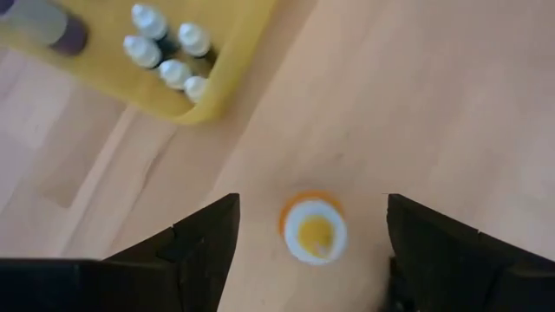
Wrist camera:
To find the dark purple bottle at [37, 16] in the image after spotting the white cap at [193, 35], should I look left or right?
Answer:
Left.
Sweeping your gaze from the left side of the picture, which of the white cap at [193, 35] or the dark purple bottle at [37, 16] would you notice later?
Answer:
The white cap.
